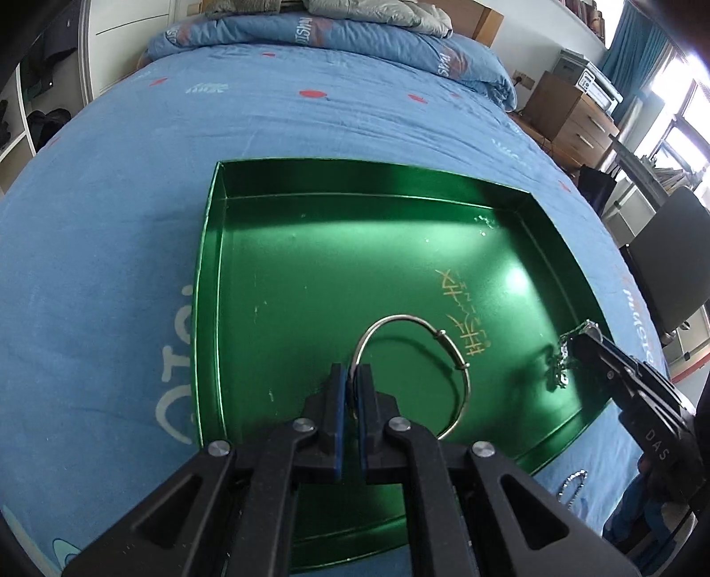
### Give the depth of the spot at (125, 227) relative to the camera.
0.145 m.

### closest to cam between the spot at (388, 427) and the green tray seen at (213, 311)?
The spot at (388, 427).

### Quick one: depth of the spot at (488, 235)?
0.221 m.

